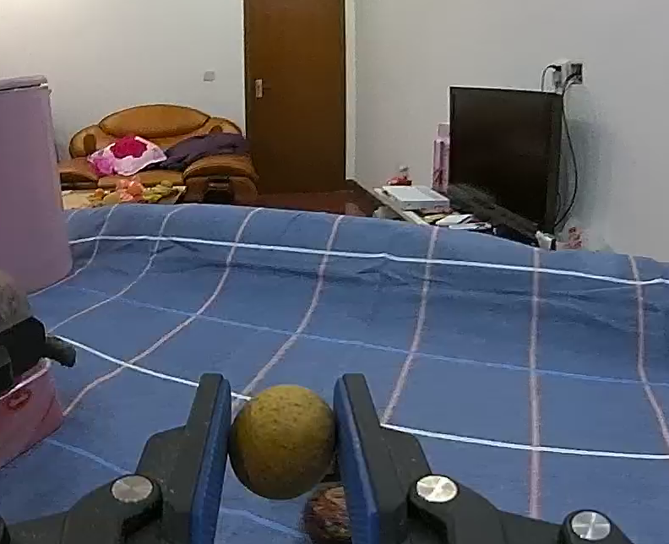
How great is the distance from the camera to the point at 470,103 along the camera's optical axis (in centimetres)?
196.2

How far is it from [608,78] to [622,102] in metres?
0.099

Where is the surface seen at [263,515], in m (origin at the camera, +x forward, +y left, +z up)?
(0.219, 0.030, -0.112)

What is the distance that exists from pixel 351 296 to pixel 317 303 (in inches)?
1.13

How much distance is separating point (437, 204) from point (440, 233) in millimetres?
1799

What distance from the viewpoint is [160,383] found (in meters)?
0.320

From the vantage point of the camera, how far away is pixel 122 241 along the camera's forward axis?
522mm

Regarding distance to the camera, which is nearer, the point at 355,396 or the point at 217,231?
the point at 355,396

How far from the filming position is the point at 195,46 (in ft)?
12.990

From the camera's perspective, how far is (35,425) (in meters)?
0.247

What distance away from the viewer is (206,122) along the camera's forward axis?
3897 millimetres

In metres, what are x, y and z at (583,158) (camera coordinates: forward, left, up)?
(1.534, -0.822, 0.360)

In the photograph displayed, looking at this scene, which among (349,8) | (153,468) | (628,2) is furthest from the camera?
(349,8)

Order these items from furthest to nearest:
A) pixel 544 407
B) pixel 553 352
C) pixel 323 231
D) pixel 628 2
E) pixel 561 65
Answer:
pixel 561 65, pixel 628 2, pixel 323 231, pixel 553 352, pixel 544 407

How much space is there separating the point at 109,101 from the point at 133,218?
4.022 m

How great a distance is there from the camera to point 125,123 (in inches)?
145.37

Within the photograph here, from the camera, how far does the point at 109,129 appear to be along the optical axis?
3.648 meters

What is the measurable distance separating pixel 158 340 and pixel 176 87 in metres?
4.158

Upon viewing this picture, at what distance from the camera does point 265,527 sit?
0.697ft

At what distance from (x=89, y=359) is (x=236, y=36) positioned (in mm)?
4254

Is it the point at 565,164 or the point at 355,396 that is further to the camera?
the point at 565,164

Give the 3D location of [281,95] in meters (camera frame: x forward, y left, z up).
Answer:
(4.262, 0.434, 1.508)

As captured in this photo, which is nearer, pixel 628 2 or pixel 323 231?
pixel 323 231
